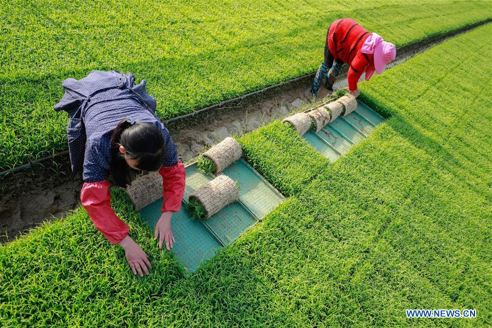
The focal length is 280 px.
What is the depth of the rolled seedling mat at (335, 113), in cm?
479.7
